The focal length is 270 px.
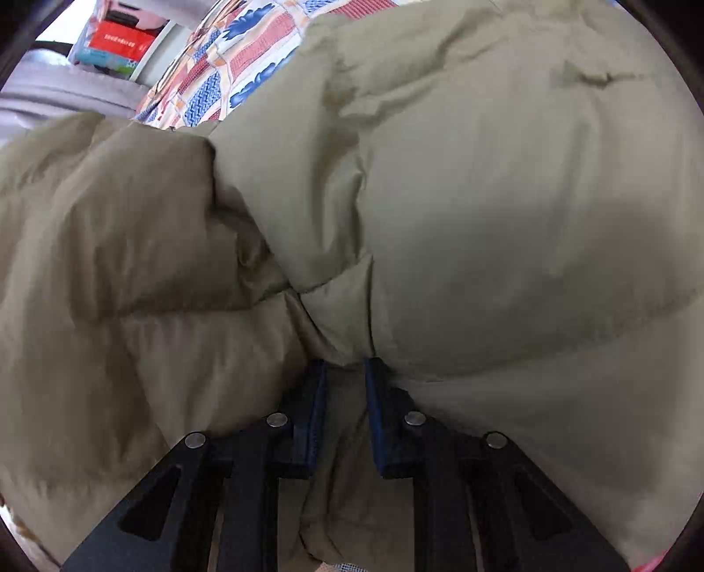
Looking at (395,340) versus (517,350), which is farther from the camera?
(395,340)

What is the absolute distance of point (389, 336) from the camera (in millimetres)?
102

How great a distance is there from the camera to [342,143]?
4.02 inches

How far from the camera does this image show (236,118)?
0.11 metres

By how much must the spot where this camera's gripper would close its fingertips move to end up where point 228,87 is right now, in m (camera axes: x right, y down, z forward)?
(-0.194, -0.388, 0.182)

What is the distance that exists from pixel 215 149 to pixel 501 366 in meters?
0.16

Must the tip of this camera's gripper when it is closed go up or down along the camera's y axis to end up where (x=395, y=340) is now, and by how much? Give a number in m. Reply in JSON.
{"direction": "up", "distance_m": 0.021}

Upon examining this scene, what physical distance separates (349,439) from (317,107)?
144 millimetres

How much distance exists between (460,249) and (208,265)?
8.9 cm

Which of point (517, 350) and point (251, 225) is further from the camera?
point (251, 225)

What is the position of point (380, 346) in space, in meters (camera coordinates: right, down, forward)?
(0.014, 0.018, 0.106)

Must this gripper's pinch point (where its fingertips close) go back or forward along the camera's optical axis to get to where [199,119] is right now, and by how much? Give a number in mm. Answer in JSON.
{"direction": "forward", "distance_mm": 224}

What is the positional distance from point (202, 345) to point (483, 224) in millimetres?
98

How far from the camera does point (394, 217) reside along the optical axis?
0.281ft

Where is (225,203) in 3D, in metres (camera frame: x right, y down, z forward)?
(-0.056, -0.045, 0.112)

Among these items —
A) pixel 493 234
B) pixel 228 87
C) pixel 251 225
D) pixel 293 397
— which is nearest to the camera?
pixel 493 234

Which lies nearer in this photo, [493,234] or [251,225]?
[493,234]

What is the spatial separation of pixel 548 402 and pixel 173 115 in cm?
68.0

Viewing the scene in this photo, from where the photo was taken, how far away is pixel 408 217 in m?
0.08

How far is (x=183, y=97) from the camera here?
35.5 centimetres

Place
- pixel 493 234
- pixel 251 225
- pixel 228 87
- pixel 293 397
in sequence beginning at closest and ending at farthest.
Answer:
pixel 493 234, pixel 293 397, pixel 251 225, pixel 228 87

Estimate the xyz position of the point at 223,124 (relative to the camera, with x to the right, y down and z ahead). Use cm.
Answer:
(-6.6, -9.5, 11.3)

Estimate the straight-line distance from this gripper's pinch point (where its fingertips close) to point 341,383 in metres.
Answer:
0.02

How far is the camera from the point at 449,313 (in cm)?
8.6

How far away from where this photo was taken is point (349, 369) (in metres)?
0.12

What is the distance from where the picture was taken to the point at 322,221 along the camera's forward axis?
101 mm

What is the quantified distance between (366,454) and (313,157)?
0.406 feet
